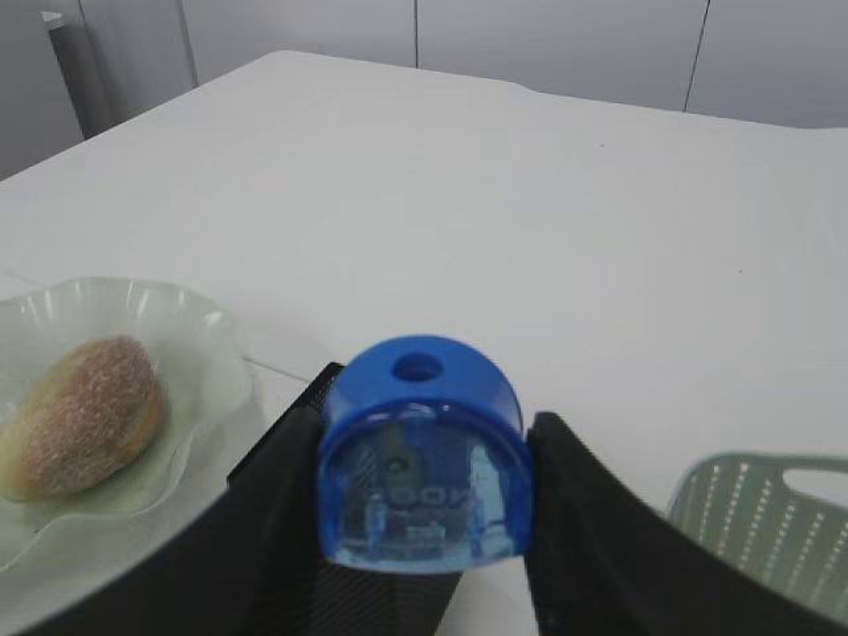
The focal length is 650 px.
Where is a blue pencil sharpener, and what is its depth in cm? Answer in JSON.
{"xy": [425, 467], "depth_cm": 9.9}
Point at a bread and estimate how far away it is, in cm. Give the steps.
Pixel: (89, 416)
Opposite edges: (43, 378), (108, 475)
Size in the image = √((108 − 43)² + (475 − 378)²) = 117 px
Real size ≈ 6.4 cm
Depth = focal length × real size / size in the image = 650 × 6.4 / 117 = 35.6 cm
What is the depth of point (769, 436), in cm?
39.6
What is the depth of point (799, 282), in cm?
52.2
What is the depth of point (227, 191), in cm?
67.8
